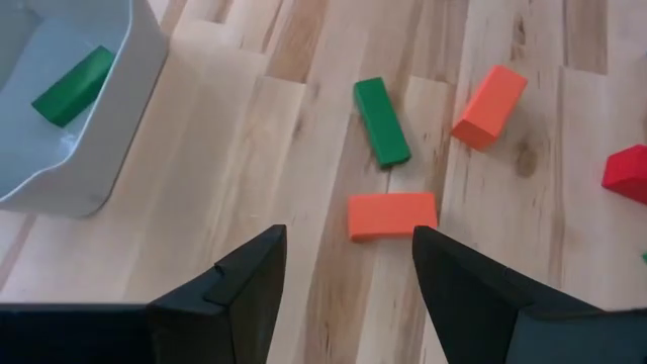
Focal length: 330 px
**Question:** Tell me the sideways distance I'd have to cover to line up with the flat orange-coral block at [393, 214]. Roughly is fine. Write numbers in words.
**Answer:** right by four centimetres

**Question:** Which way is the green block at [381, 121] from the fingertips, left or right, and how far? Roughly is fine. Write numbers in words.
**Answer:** right by three centimetres

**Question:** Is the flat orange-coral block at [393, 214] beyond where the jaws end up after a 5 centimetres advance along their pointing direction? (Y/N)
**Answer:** Y

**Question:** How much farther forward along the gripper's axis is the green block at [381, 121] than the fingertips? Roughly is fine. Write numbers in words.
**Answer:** seventeen centimetres

